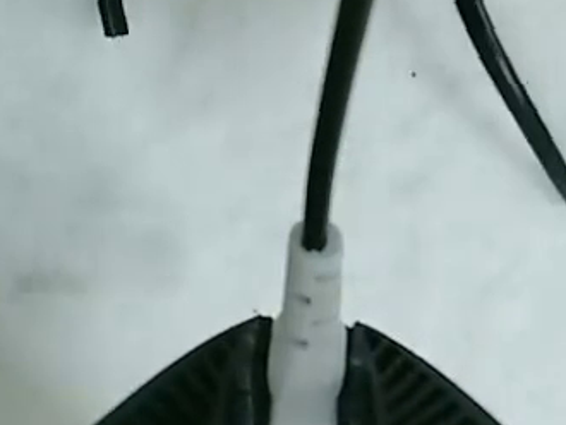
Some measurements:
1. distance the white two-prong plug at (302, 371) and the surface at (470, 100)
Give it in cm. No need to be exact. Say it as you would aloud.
eight centimetres
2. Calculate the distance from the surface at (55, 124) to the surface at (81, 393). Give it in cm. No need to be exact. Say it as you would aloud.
eight centimetres
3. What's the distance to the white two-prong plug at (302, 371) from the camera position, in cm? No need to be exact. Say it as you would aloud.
twelve centimetres
